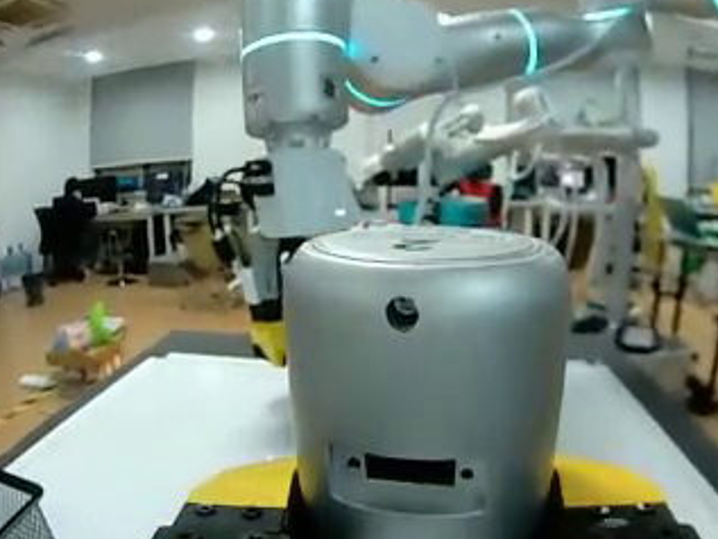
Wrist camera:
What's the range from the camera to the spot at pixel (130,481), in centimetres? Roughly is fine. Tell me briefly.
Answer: Seen from the camera, the spot at pixel (130,481) lies at a depth of 34 centimetres.
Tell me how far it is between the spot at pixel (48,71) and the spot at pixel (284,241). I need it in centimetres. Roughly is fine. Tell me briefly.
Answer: Going straight from the spot at pixel (48,71) to the spot at pixel (284,241) covers 595 centimetres.
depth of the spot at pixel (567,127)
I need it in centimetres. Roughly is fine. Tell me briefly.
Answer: The spot at pixel (567,127) appears at a camera distance of 171 centimetres.
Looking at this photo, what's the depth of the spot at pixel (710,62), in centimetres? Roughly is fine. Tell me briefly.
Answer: From the viewpoint of this photo, the spot at pixel (710,62) is 352 centimetres away.
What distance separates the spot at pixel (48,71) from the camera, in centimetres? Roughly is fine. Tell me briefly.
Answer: Relative to the camera, the spot at pixel (48,71) sits at a depth of 449 centimetres.
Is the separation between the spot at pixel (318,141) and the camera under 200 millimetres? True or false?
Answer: False.
